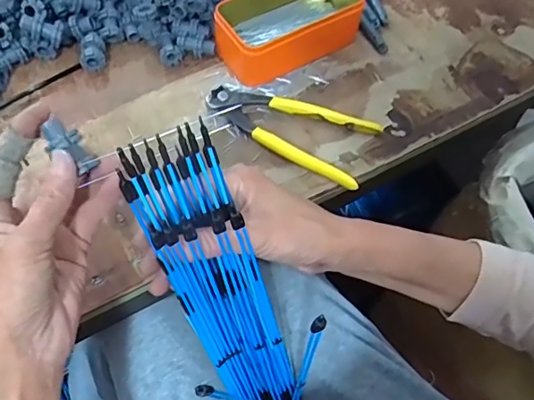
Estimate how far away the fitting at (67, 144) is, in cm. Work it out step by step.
Edge pixels: (41, 124), (95, 168)
Actual size across the line of sight ≈ 4.3 cm
Size in pixels = √((95 − 41)² + (168 − 124)²) = 70 px
Focal length ≈ 500 px
Depth = focal length × actual size ÷ size in pixels = 500 × 4.3 ÷ 70 = 30.7 cm
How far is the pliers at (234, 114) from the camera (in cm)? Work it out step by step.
Edge pixels: (211, 114), (357, 181)
Actual size across the line of sight ≈ 15.1 cm
Size in pixels = √((357 − 211)² + (181 − 114)²) = 161 px
Depth = focal length × actual size ÷ size in pixels = 500 × 15.1 ÷ 161 = 46.9 cm
